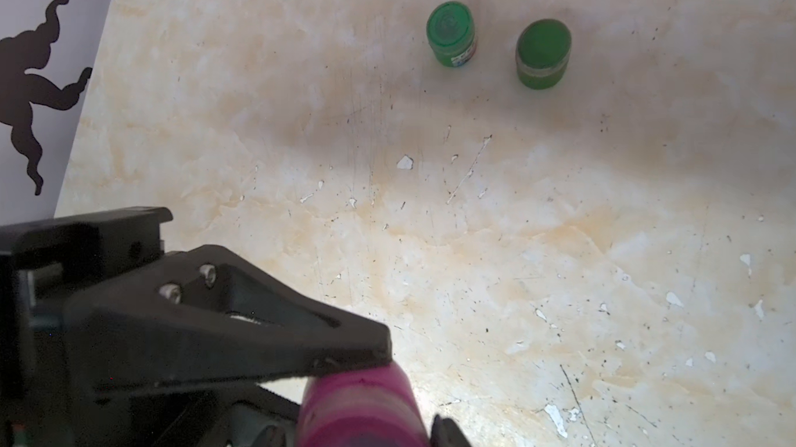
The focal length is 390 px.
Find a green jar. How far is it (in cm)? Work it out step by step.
Location: (451, 32)
Endpoints: (428, 40), (474, 28)
Size in the image = sqrt((474 - 428)^2 + (40 - 28)^2) = 48 px
Real size: about 3.3 cm
Depth = focal length * real size / size in the image = 390 * 3.3 / 48 = 26.8 cm
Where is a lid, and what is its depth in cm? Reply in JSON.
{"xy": [544, 39], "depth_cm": 25.3}
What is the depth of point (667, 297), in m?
0.249
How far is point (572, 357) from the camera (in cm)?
26.8
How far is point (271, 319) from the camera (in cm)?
13.4
